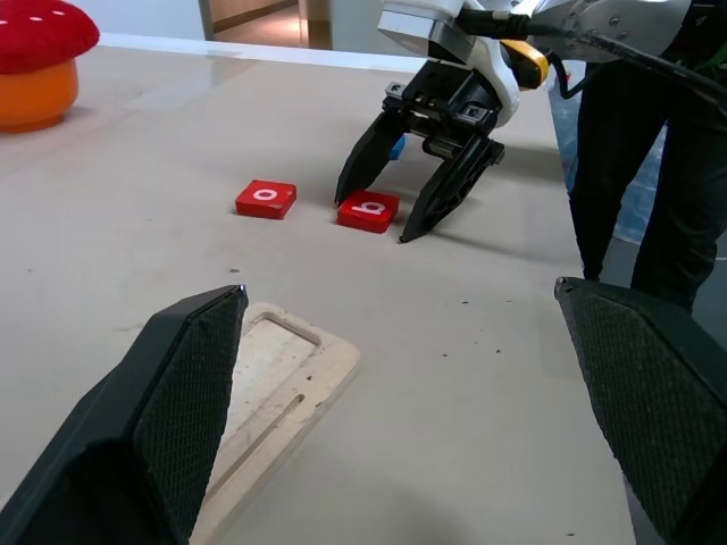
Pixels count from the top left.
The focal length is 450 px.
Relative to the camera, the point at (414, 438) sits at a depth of 16.0 centimetres.
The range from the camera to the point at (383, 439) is 16.0 centimetres.
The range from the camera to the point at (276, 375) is 18.1 centimetres.
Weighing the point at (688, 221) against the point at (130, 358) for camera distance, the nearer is the point at (130, 358).
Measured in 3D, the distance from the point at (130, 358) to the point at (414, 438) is 11.7 centimetres.
